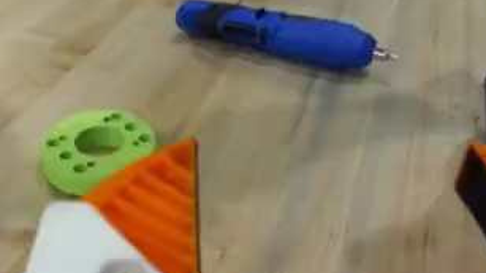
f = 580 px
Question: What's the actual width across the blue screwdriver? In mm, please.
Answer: 43 millimeters wide.

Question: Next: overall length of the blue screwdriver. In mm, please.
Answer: I make the blue screwdriver about 228 millimeters.

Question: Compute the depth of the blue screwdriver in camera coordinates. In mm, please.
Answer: Estimated at 551 millimeters.

